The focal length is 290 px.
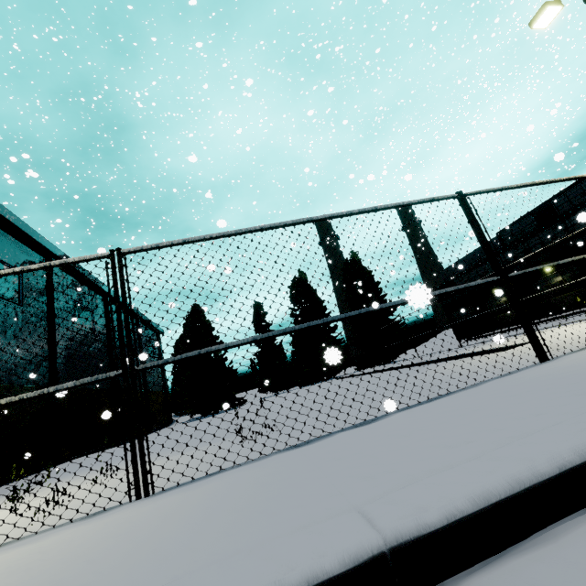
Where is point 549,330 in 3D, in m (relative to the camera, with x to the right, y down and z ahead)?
(8.67, 1.28, 9.89)

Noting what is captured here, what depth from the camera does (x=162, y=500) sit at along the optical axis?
2.81 metres

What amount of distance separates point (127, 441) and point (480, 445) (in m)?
35.9

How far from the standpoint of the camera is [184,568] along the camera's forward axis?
4.82 feet

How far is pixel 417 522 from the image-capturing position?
1273 millimetres

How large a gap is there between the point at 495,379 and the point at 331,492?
3294 millimetres

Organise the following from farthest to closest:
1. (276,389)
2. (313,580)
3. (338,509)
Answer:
(276,389) > (338,509) > (313,580)

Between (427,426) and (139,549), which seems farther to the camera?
(427,426)

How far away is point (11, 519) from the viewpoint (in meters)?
4.13

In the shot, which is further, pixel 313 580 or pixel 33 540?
pixel 33 540

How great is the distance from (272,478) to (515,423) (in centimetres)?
196

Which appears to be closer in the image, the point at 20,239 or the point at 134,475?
the point at 134,475

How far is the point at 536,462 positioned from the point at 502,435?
24.5 inches

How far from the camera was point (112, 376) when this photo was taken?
3.45m

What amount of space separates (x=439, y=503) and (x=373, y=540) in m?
0.37

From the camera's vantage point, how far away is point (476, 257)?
69562 mm

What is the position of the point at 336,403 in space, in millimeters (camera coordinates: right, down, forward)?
(1219, 3092, 8211)

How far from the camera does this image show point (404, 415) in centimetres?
346

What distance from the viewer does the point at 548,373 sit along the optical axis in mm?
3514

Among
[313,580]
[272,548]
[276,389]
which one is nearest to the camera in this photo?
[313,580]

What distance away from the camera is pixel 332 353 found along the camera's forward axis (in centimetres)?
196

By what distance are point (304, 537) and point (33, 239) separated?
2724cm

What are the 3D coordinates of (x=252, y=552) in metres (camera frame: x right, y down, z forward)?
(-0.19, 1.23, 1.38)
